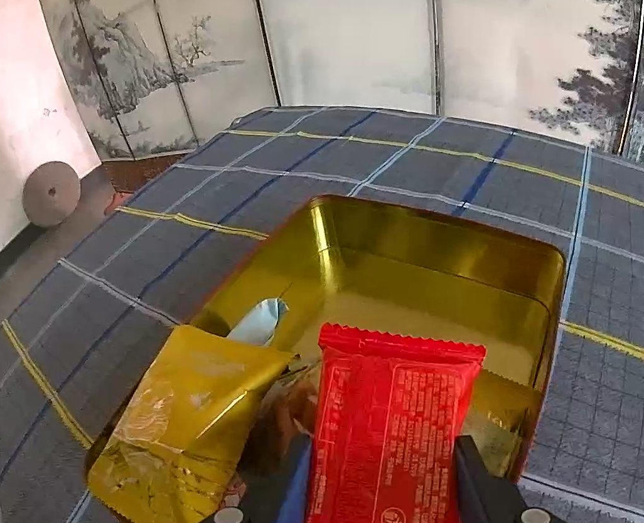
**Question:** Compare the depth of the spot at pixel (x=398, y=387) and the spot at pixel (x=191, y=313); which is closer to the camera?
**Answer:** spot at pixel (x=398, y=387)

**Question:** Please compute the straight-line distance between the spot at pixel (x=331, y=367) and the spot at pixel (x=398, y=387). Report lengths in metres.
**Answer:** 0.02

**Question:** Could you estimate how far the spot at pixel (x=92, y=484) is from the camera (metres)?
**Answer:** 0.13

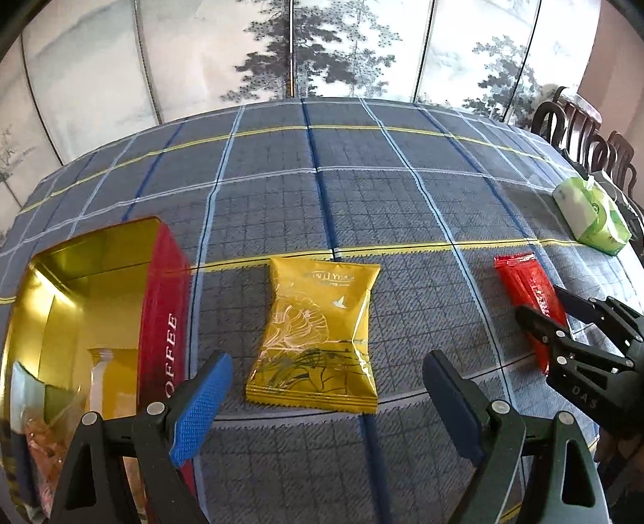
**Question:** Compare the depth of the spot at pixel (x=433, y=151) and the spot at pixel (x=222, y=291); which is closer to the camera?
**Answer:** spot at pixel (x=222, y=291)

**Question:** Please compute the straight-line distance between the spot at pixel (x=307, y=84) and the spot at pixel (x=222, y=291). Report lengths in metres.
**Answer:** 0.84

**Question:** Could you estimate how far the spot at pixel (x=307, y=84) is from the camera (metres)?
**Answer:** 0.74

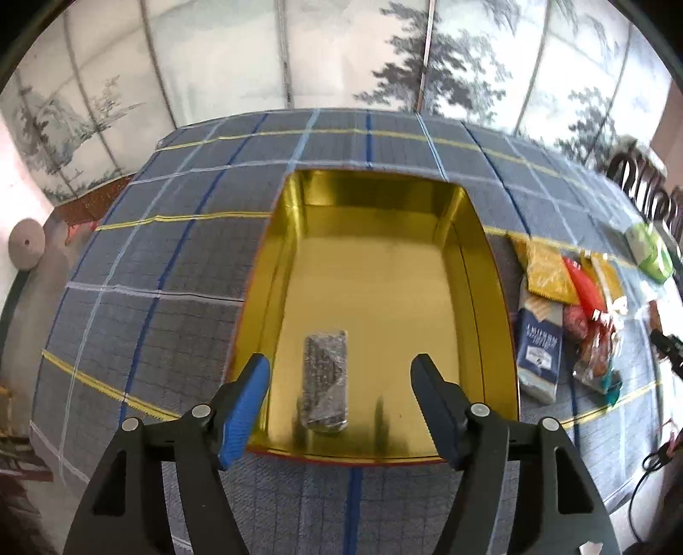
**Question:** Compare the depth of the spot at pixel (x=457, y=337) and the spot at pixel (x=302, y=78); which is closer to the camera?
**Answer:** spot at pixel (x=457, y=337)

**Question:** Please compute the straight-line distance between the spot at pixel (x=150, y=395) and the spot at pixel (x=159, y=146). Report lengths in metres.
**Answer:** 0.54

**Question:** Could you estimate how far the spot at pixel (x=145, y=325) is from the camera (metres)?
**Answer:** 0.20

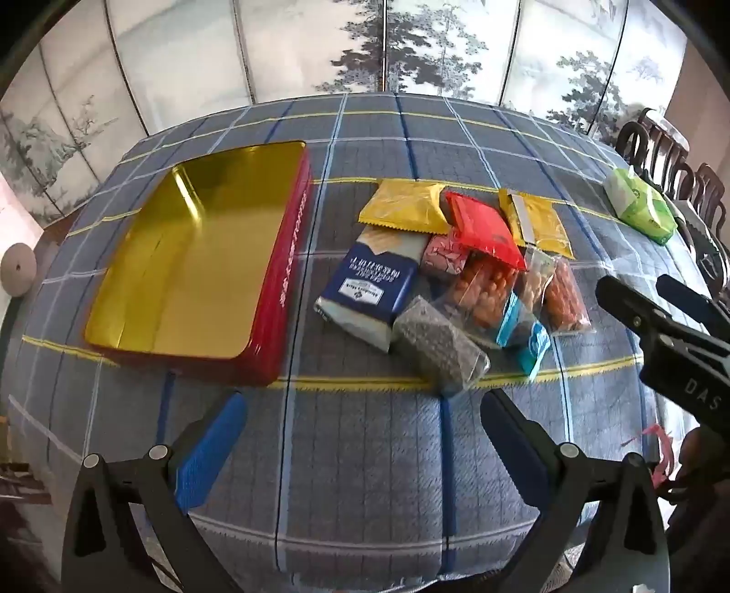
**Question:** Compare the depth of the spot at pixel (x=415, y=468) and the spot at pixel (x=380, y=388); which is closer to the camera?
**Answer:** spot at pixel (x=415, y=468)

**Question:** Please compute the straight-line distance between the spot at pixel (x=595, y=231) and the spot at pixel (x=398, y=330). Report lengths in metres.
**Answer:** 0.31

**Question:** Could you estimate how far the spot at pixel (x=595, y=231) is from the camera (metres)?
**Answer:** 0.26

